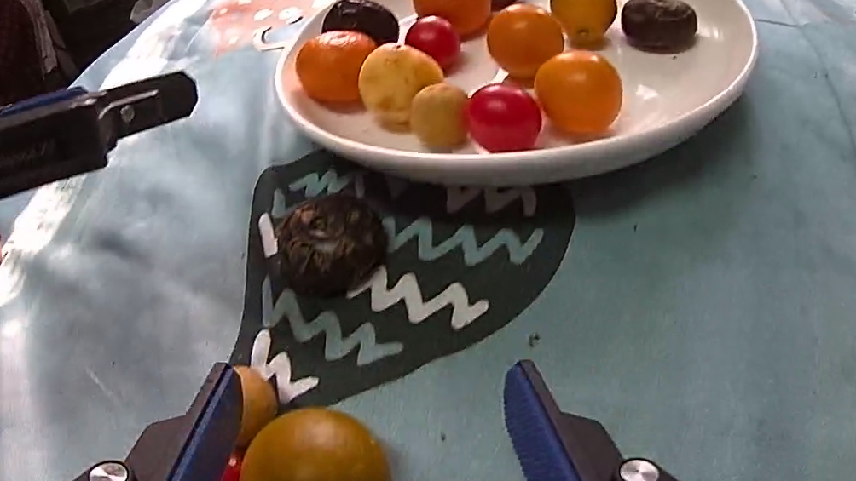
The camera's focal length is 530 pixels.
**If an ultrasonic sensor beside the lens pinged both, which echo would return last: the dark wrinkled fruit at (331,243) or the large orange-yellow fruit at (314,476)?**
the dark wrinkled fruit

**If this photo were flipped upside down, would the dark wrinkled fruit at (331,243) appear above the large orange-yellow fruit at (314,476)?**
no

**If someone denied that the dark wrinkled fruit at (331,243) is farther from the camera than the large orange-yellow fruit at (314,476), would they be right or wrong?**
wrong

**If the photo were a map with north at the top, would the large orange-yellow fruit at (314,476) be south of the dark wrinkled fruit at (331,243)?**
yes

